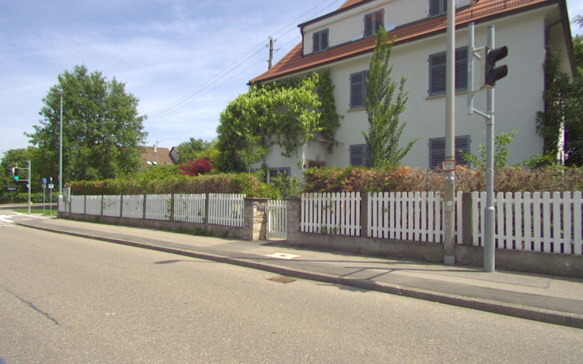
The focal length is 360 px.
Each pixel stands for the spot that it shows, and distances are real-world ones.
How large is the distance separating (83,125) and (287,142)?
31569mm

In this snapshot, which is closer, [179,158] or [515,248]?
[515,248]

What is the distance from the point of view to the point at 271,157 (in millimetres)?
15855

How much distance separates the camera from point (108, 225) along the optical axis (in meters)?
17.0

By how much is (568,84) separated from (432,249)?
749 centimetres

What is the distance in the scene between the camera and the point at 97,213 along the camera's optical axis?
18.2 meters

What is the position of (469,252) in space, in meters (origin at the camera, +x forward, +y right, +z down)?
(6.85, 3.34, 1.30)

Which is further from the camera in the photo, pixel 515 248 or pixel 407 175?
pixel 407 175

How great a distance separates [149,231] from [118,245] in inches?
138

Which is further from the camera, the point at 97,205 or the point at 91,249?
the point at 97,205

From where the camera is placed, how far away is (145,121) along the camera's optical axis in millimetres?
41686

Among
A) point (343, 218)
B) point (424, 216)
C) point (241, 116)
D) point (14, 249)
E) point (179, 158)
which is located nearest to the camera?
point (424, 216)

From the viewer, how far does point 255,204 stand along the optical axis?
34.9 ft

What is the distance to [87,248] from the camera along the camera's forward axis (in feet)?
35.0

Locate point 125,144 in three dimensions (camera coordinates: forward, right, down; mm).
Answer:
(39239, -18548, -4143)

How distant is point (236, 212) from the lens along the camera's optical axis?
36.5 feet

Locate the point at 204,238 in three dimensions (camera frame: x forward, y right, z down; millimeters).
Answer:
(12029, -2955, 1855)

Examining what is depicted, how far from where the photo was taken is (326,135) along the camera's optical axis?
15794mm

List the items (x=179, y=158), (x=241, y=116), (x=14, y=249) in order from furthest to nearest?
(x=179, y=158), (x=241, y=116), (x=14, y=249)

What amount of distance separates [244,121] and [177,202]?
5561 millimetres

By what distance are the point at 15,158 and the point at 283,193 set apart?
65408 mm

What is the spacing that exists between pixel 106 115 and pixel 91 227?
24.0m

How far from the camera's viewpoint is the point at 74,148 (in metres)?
35.4
